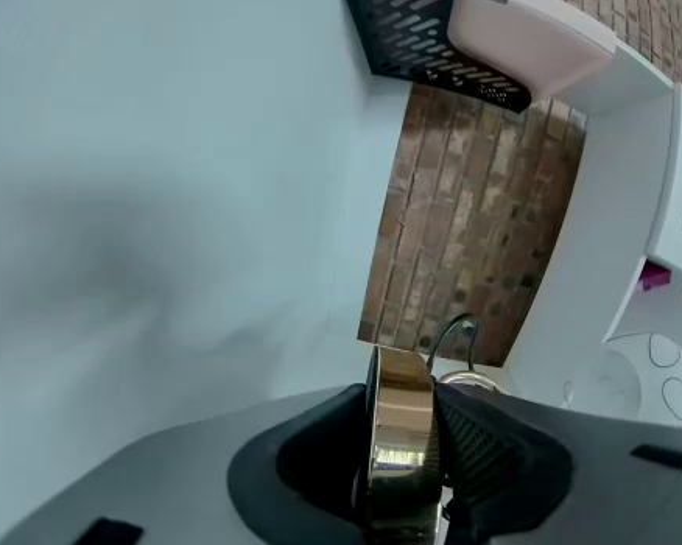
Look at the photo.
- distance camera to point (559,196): 42.1 cm.
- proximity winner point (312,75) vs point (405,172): Point (312,75).
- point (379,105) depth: 42.5 cm.
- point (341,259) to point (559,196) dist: 58.8 cm.
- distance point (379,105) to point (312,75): 25.8 cm.
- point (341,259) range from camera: 53.2 cm.
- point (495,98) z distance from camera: 32.1 cm.
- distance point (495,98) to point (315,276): 48.9 cm.
